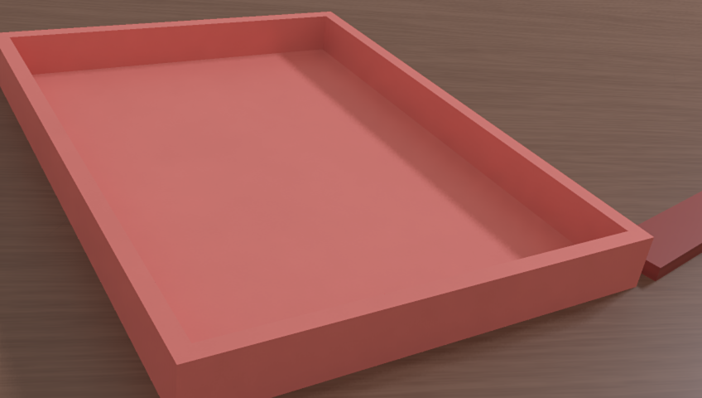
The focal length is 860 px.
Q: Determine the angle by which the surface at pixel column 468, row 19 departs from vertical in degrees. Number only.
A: 90
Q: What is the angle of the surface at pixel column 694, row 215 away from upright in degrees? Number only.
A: 90
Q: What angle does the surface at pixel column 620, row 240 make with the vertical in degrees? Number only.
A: 90
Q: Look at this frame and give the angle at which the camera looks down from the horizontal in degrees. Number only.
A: 30
